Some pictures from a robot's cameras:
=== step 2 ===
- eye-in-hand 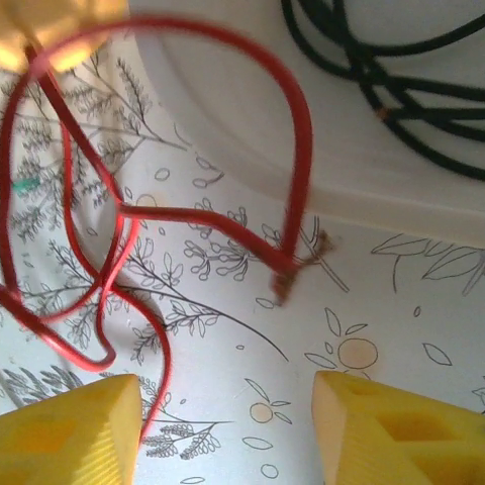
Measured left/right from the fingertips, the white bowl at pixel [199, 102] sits 9 mm to the left.
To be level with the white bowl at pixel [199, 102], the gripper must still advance 82 mm.
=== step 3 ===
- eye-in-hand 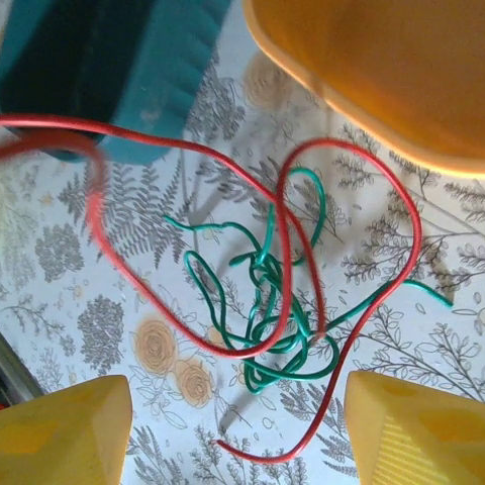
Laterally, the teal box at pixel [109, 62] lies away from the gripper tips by 99 mm to the left.
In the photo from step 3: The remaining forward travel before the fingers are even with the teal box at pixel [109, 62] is 281 mm.
